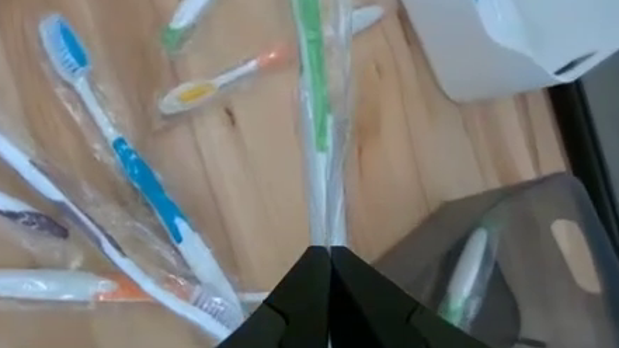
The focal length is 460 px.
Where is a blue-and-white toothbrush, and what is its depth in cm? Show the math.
Position in the image: (65, 49)
Edges: (45, 19), (210, 286)
Apparent size = √((210 − 45)² + (286 − 19)²) = 314 px
Actual size ≈ 15.2 cm
Depth = focal length × actual size / apparent size = 460 × 15.2 / 314 = 22.3 cm
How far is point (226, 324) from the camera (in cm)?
21.9
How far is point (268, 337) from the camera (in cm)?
6.3
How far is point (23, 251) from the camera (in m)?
0.206
